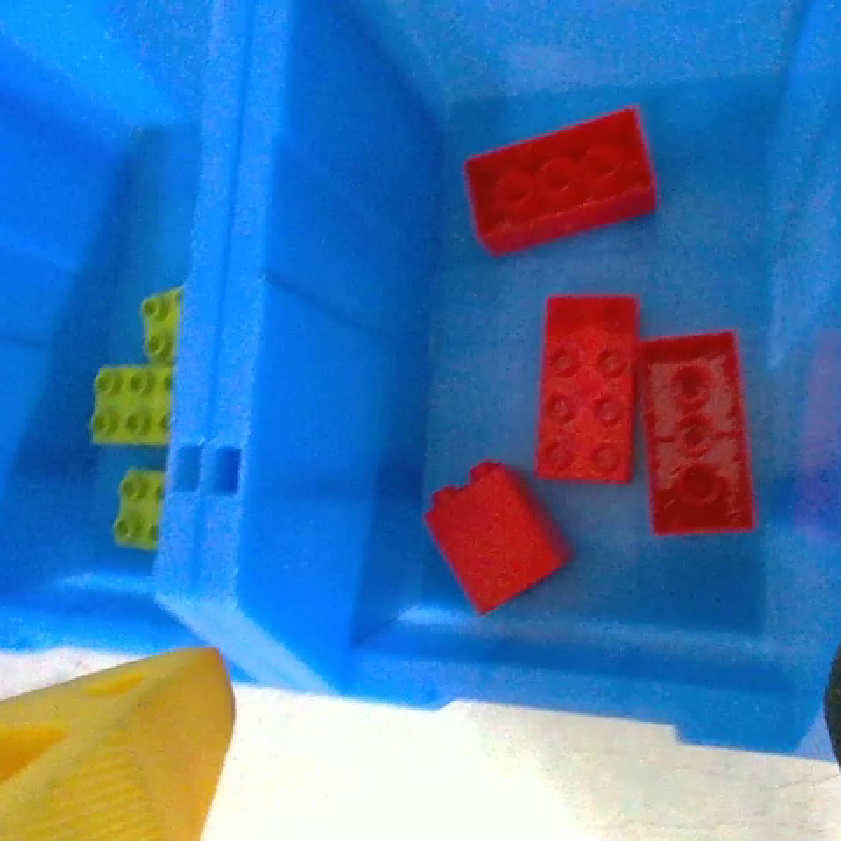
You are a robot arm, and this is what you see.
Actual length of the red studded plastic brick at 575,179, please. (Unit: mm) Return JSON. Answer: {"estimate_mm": 66}
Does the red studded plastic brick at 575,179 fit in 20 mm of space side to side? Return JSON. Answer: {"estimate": false}
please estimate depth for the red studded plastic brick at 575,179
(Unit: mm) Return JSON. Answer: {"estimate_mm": 247}
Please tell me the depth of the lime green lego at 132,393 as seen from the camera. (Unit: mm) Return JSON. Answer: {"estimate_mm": 281}
